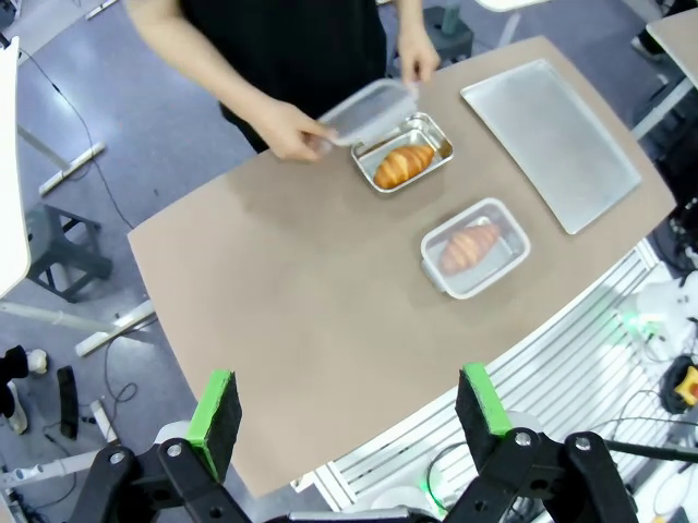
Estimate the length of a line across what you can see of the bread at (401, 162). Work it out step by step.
True size ≈ 6.5 cm
Opposite edges: (394, 149), (410, 178)
Apparent size = sqrt((410 - 394)^2 + (178 - 149)^2) = 33 px
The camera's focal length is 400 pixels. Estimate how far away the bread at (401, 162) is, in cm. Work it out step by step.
Depth = focal length * true size / apparent size = 400 * 6.5 / 33 = 78.8 cm
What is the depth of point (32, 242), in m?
1.252
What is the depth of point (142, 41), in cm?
204.8
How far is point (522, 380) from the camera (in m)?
0.806
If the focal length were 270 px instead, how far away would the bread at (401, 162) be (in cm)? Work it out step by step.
Depth = focal length * true size / apparent size = 270 * 6.5 / 33 = 53.2 cm
